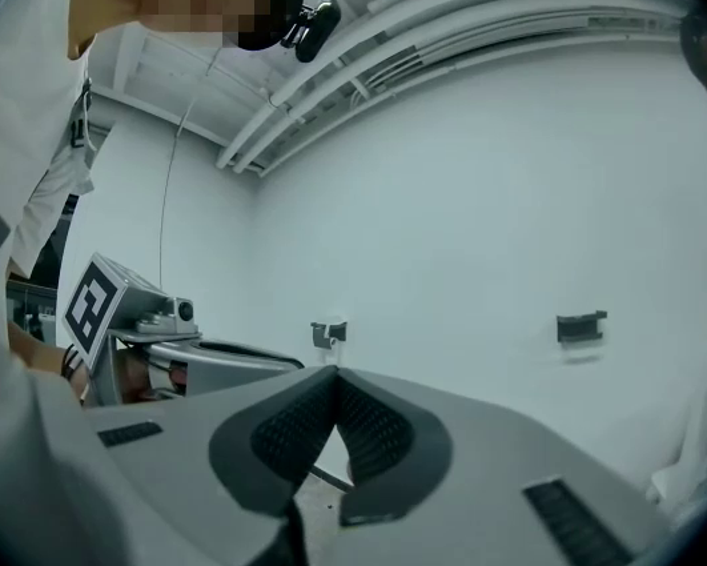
The spot at column 219, row 173 lies at roughly 156.5 cm from the camera.
Looking at the spot at column 483, row 204 and the spot at column 207, row 297, the camera sits closer to the spot at column 483, row 204.
Along the optical axis, the spot at column 209, row 265 is offset behind the spot at column 392, row 361 by 56.7 cm.
The camera is separated from the spot at column 151, row 231 by 110.8 cm.
The camera depth at the spot at column 422, row 205 is 91.8 cm.
